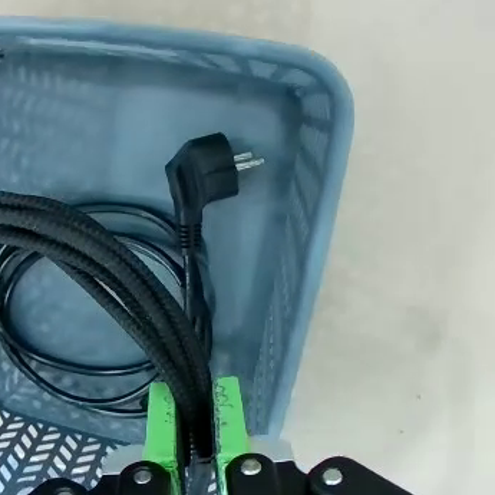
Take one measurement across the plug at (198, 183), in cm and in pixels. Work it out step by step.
Physical span ≈ 3.4 cm
Edges: (169, 160), (219, 199)
Span in pixels = √((219 − 169)² + (199 − 160)²) = 63 px
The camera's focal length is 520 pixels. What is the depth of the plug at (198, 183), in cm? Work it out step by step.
Distance from the camera = focal length × physical span / span in pixels = 520 × 3.4 / 63 = 28.1 cm
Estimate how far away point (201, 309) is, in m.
0.32
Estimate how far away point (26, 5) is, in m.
0.29
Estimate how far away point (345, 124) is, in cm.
17.2
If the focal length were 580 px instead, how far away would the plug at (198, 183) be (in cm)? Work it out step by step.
Distance from the camera = focal length × physical span / span in pixels = 580 × 3.4 / 63 = 31.3 cm
